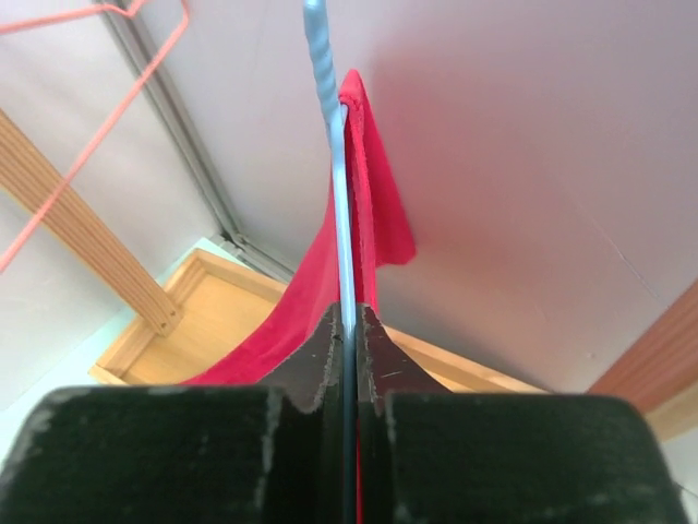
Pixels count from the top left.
how much further is the surface at 277,276 than the surface at 531,117 from the cam
Answer in mm. A rough figure will do.
478
Compute the depth of the surface at 273,176 in camera coordinates. Answer in mm. A rough figure will do.
569
What depth does the camera see the surface at 266,295 at? Answer in mm. A rough figure will do.
655
What's farther from the viewpoint: the surface at 433,337 or the surface at 598,21?
surface at 433,337
